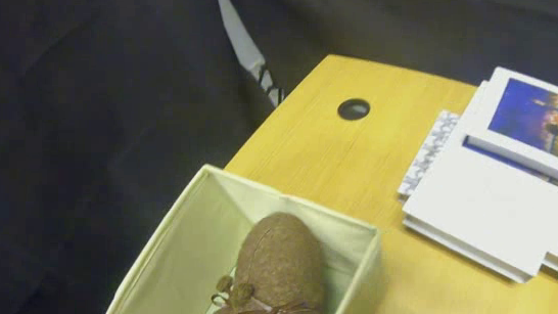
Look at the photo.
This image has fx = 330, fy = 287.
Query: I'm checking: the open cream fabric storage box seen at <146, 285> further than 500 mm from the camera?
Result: No.
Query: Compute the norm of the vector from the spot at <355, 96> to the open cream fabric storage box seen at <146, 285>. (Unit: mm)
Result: 497 mm.
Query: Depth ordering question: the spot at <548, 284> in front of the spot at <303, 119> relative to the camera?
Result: Yes.
